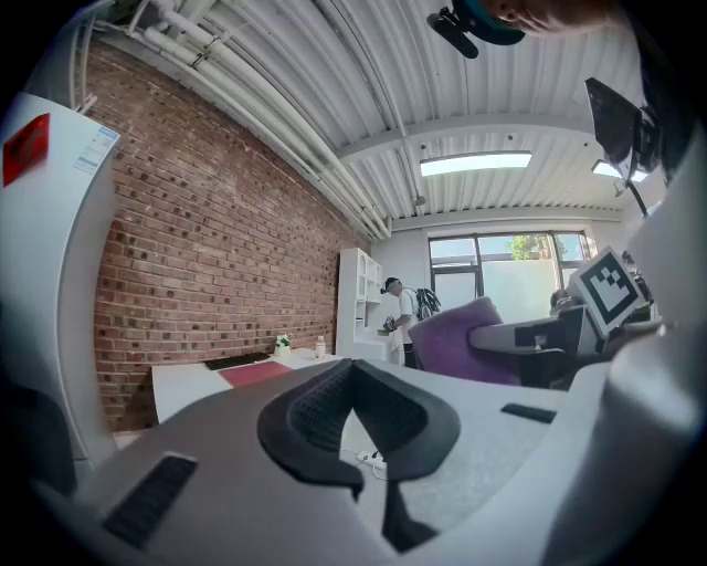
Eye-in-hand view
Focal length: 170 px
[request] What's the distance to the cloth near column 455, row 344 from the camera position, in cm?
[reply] Approximately 17.8 centimetres.
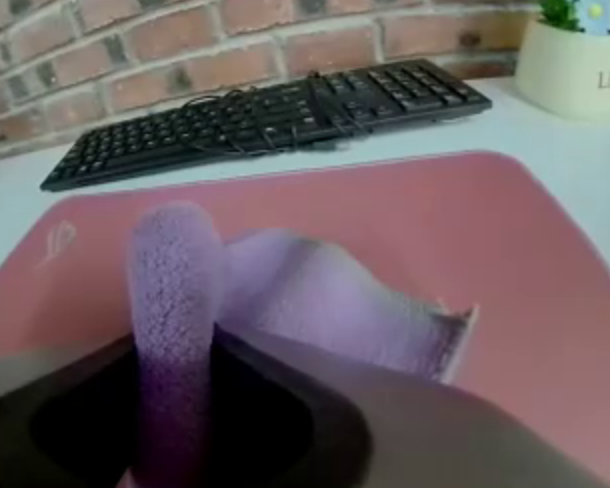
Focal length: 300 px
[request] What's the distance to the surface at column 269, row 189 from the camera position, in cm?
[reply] Approximately 21.9 centimetres.
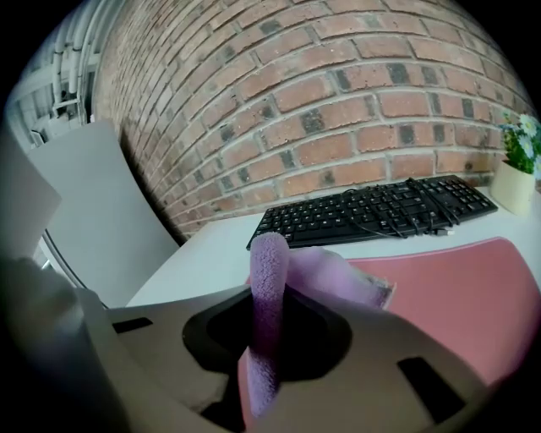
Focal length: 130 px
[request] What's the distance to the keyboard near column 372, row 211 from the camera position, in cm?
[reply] Approximately 15.5 centimetres.
